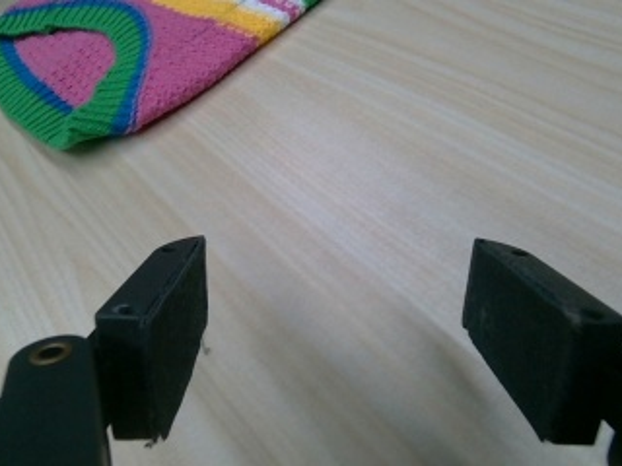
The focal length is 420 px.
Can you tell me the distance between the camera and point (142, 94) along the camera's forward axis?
181 millimetres

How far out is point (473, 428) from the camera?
0.356 ft

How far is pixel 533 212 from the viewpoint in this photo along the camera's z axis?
0.135 meters

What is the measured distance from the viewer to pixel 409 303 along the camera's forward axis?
5.00 inches

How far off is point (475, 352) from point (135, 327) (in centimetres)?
9.2

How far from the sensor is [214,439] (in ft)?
0.383

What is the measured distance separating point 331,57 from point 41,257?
146mm

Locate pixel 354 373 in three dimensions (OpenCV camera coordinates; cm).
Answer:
(1.2, 4.0, 12.0)

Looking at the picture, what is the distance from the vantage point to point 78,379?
0.187 feet

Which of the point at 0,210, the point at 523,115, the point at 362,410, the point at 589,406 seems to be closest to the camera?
the point at 589,406

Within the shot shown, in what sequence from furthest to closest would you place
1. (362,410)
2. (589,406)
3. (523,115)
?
(523,115) → (362,410) → (589,406)

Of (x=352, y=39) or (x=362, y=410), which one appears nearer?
(x=362, y=410)

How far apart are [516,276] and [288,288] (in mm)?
73

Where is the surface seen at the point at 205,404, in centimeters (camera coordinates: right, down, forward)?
(-3.1, 5.0, 12.2)

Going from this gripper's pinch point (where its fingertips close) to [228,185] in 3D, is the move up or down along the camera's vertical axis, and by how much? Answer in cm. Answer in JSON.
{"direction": "up", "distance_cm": 2.5}

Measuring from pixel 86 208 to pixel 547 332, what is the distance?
0.538 ft

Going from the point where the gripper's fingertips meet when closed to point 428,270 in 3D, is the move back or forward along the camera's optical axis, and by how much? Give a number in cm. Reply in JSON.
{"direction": "forward", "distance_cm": 1.9}

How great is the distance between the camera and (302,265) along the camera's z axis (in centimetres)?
13.9

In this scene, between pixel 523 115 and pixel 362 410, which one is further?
pixel 523 115

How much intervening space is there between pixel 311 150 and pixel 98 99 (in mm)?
101

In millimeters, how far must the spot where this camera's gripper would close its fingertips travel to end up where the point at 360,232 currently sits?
32

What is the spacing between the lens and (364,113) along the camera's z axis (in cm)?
16.8

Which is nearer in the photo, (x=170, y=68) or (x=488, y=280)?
(x=488, y=280)

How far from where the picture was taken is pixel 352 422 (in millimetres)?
114

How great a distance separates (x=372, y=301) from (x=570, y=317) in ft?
0.221

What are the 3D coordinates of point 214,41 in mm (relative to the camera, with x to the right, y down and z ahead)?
(-45, -89, 195)

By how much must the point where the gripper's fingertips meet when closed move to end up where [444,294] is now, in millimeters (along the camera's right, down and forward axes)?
(35, 12, 14)
